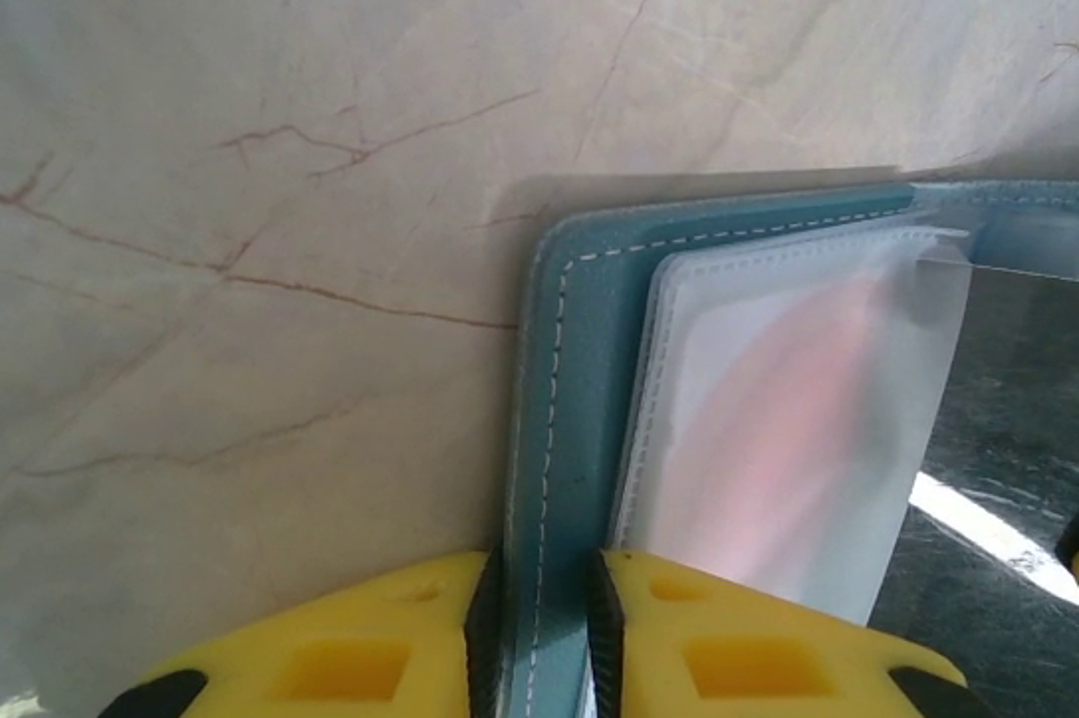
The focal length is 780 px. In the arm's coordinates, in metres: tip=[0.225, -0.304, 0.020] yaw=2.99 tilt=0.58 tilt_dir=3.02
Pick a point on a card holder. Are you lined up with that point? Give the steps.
Card holder: pixel (562, 332)
Going straight down, the gripper lands at: (546, 588)
Error right in the image ≈ 0.001 m
Error up in the image ≈ 0.035 m
Image right, in the arm's axes = (cos(yaw), sin(yaw)) = (cos(2.99), sin(2.99)) = (-0.989, 0.151)
Image up, in the arm's axes = (-sin(yaw), cos(yaw)) = (-0.151, -0.989)
Move = error right × image right + error up × image up = 0.001 × (-0.989, 0.151) + 0.035 × (-0.151, -0.989) = (-0.006, -0.034) m
Target = tip + move = (0.225, -0.304) + (-0.006, -0.034) = (0.219, -0.338) m
Length of the move = √((-0.006)² + (-0.034)²) = 0.035 m
Lined up (within 0.02 m)? 0.035 ≥ 0.02, so no
